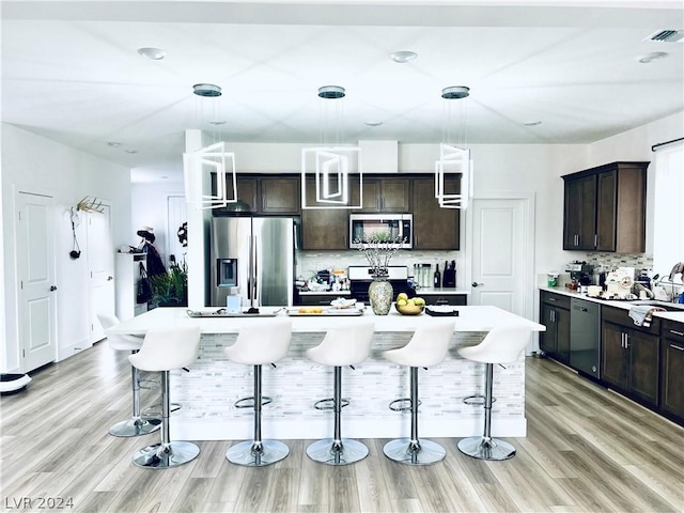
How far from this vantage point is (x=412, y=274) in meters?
6.14

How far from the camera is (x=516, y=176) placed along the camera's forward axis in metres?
6.18

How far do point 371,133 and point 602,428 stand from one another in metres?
3.73

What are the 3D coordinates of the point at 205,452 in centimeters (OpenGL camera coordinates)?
(-96, -139, -339)

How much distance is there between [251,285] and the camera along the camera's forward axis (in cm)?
543

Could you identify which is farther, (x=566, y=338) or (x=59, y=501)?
(x=566, y=338)

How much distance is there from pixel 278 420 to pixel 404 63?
9.08ft

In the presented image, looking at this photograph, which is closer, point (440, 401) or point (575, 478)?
point (575, 478)

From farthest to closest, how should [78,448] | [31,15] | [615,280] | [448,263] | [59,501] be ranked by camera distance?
[448,263] → [615,280] → [78,448] → [59,501] → [31,15]

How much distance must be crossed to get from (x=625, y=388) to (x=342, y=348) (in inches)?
119

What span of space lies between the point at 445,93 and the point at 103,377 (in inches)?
181

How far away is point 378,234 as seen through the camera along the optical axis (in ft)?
18.6

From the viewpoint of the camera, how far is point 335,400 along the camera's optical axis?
3.30 metres

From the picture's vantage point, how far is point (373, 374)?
3.64 m

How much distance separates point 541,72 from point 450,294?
281 centimetres

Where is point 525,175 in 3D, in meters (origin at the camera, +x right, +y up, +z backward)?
(2.36, 1.04, -6.18)

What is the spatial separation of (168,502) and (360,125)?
13.0 ft

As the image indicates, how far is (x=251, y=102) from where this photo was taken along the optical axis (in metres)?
4.34

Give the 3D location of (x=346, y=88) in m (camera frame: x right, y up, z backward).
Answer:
(0.04, 1.39, -3.96)

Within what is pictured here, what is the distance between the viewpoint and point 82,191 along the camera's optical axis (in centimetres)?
667

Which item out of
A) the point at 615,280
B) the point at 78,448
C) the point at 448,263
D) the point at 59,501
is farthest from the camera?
the point at 448,263

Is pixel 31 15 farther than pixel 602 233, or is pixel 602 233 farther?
pixel 602 233

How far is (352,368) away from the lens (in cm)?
354
